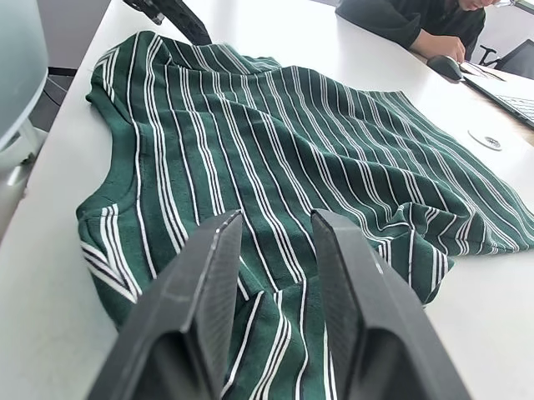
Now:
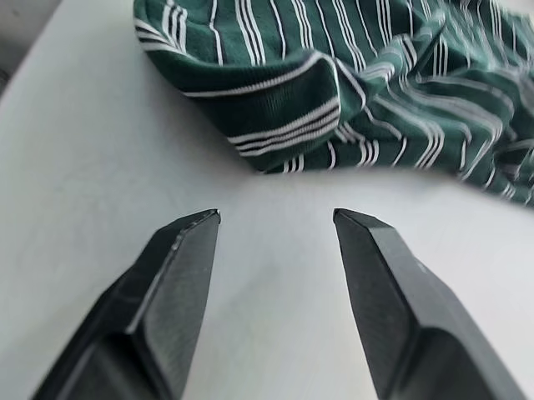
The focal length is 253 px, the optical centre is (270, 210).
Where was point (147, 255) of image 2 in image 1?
on the gripper
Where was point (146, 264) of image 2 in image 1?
on the gripper
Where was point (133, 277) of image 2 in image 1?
on the gripper
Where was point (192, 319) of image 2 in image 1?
on the gripper
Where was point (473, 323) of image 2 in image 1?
on the gripper
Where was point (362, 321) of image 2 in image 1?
on the gripper
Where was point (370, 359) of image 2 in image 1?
on the gripper
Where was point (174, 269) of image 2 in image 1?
on the gripper
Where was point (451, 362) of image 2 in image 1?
on the gripper
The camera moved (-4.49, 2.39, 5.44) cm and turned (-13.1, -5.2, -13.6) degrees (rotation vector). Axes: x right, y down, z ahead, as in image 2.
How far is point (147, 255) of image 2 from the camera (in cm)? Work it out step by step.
In image 1: it moves with the camera, so can't triangulate
Depth by eye ~ 6.4 cm
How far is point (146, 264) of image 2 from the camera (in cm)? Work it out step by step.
In image 1: it moves with the camera, so can't triangulate
Depth by eye ~ 6.1 cm
